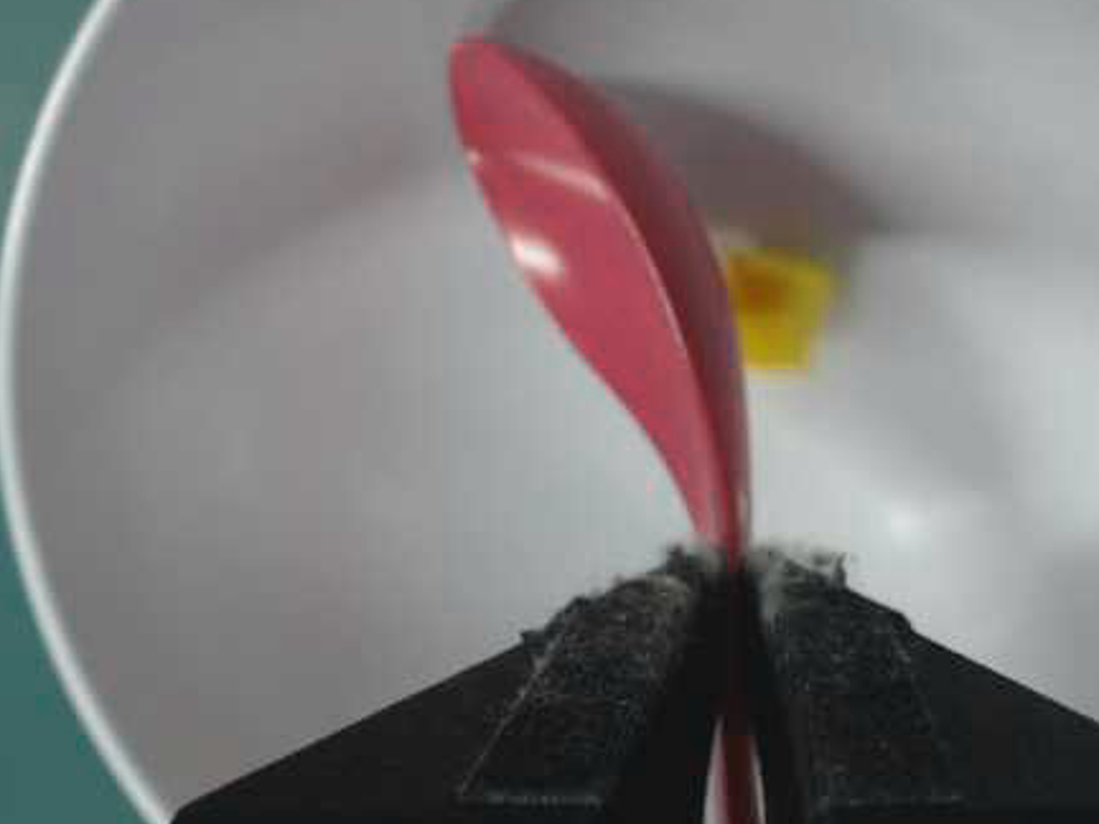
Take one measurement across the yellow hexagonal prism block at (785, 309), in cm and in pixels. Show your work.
True size ~ 1.6 cm
Edge pixels: (780, 251), (791, 370)
Size in the image = sqrt((791 - 780)**2 + (370 - 251)**2) = 120 px
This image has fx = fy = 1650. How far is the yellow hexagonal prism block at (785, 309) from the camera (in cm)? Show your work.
Distance = focal length * true size / size in the image = 1650 * 1.6 / 120 = 22.0 cm
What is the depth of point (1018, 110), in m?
0.209
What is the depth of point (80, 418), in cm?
18.9
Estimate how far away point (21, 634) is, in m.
0.264
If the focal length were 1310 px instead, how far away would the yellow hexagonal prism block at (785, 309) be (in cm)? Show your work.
Distance = focal length * true size / size in the image = 1310 * 1.6 / 120 = 17.5 cm
